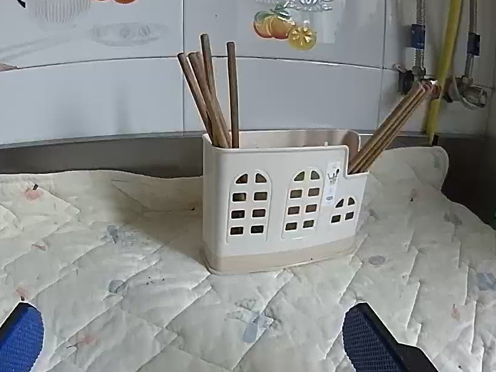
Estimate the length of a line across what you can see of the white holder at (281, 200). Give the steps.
Physical span ≈ 15.7 cm
Edge pixels: (282, 131), (287, 266)
Span in the image = sqrt((287 - 282)^2 + (266 - 131)^2) = 135 px
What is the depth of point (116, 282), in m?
0.39
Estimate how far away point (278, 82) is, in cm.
52.5
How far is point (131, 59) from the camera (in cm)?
48.0
